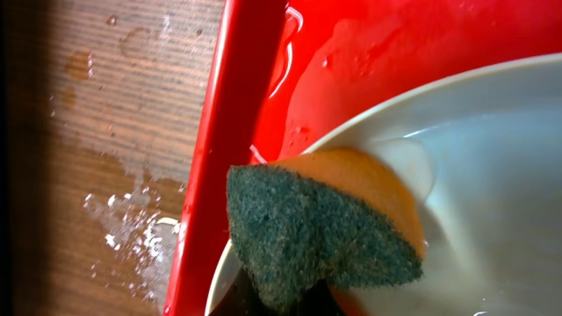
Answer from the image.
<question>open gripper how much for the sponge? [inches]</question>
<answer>about 1.3 in</answer>
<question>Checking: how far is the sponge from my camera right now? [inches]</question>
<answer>about 2.6 in</answer>
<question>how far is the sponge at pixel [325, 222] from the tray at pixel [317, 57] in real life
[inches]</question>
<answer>about 2.1 in</answer>
